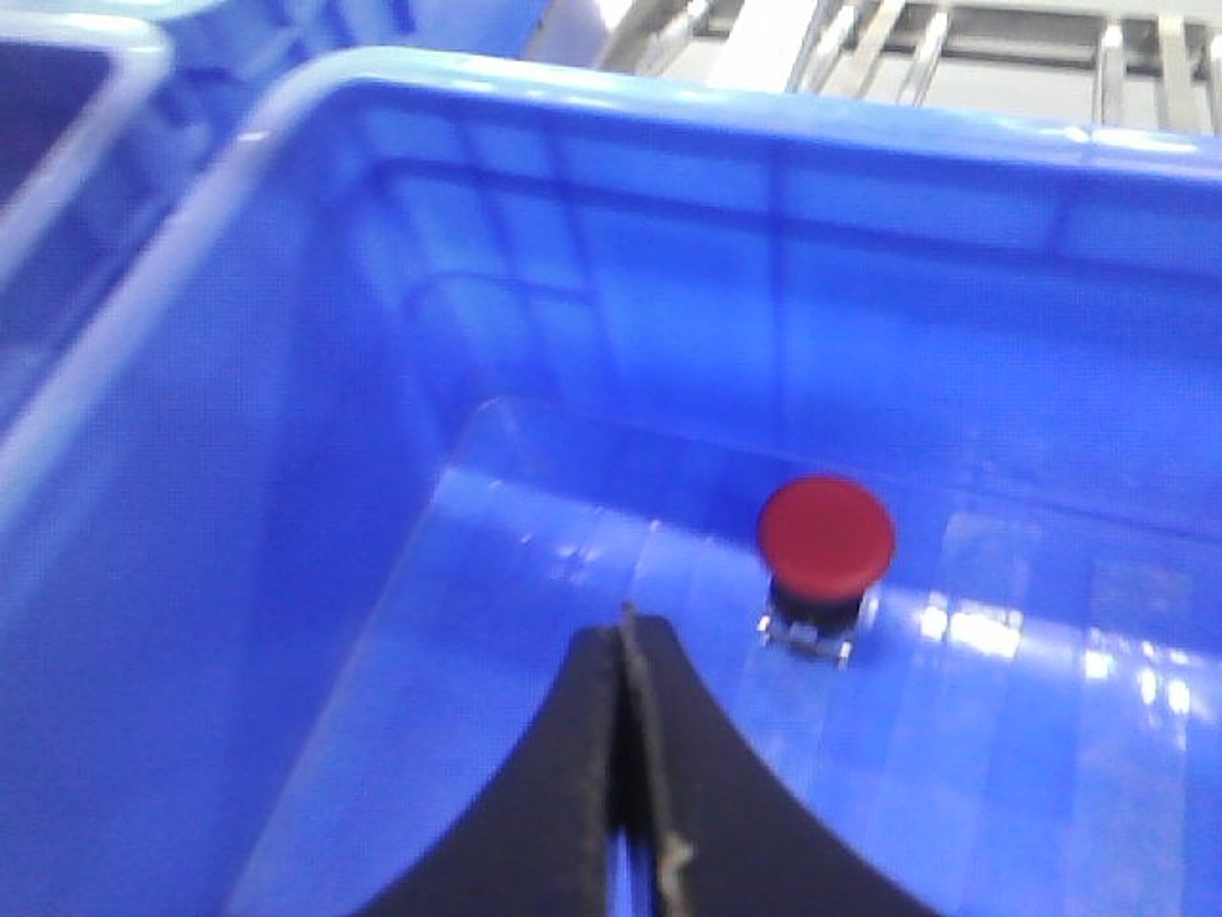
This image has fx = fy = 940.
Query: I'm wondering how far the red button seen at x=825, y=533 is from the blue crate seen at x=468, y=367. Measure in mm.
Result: Estimated: 171 millimeters.
